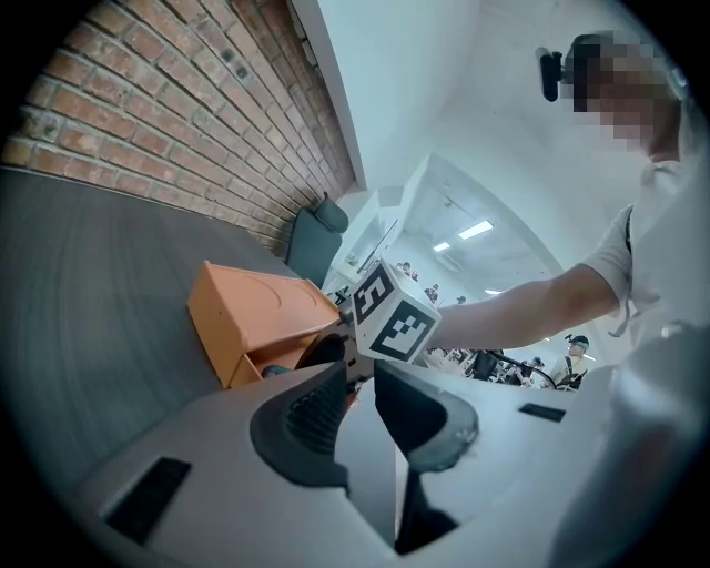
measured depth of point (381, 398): 90 mm
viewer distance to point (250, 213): 627 mm
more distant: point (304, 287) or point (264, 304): Point (304, 287)
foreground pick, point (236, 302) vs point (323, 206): Point (236, 302)
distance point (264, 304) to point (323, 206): 784 mm
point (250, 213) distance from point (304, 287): 534 mm
